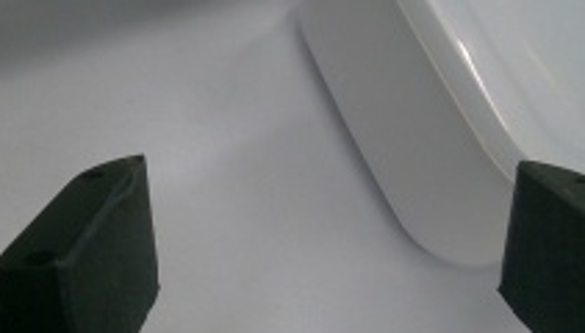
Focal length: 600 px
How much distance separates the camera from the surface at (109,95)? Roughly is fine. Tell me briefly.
Roughly 18 centimeters from the viewpoint.
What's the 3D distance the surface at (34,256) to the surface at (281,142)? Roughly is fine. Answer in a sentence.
It's about 12 centimeters.
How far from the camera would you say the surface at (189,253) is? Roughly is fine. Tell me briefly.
Somewhere near 16 centimeters.
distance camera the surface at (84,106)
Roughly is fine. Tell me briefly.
18 centimeters, roughly.
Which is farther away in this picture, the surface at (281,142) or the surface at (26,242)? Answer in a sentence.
The surface at (281,142) is the farther one.
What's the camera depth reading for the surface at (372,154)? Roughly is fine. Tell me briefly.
Looks like 19 centimeters.
